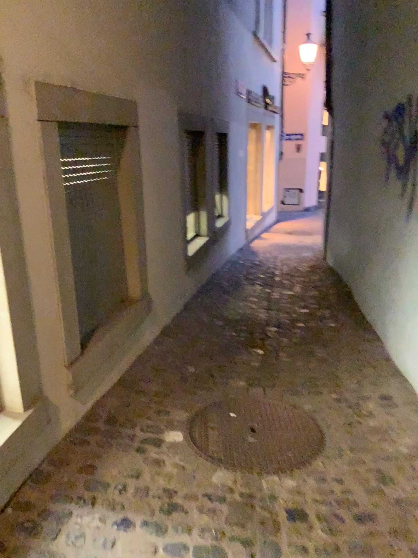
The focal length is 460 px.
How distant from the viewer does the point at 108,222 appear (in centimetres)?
294

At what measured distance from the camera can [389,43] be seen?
140 inches

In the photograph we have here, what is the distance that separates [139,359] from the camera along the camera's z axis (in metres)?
3.20

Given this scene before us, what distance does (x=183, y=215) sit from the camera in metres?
4.28

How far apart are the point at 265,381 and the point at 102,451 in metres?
1.18

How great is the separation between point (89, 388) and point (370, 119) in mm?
3385

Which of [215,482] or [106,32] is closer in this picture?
[215,482]

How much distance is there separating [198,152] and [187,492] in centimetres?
361

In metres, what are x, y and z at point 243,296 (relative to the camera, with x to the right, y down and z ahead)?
(0.38, 0.25, 4.88)

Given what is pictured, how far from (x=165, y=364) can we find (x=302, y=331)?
4.16 ft

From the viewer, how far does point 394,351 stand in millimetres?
3166

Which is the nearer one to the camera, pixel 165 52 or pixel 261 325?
pixel 165 52

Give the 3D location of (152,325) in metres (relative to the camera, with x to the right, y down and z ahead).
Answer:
(-0.43, 0.40, 3.61)

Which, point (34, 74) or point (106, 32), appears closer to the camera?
point (34, 74)

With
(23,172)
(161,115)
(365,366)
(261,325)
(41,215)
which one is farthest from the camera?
(261,325)

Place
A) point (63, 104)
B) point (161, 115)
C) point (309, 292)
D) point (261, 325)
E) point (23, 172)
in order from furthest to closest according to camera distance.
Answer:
1. point (309, 292)
2. point (261, 325)
3. point (161, 115)
4. point (63, 104)
5. point (23, 172)

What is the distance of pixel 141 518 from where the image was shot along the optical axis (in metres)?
1.77

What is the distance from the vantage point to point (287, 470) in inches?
81.8

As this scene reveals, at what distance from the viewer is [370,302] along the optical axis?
393cm

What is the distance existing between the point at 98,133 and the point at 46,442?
1722mm

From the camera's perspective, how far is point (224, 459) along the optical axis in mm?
2150

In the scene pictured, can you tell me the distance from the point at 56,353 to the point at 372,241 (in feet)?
9.46

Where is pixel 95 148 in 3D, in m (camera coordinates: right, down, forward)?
(-0.66, -0.73, 2.71)
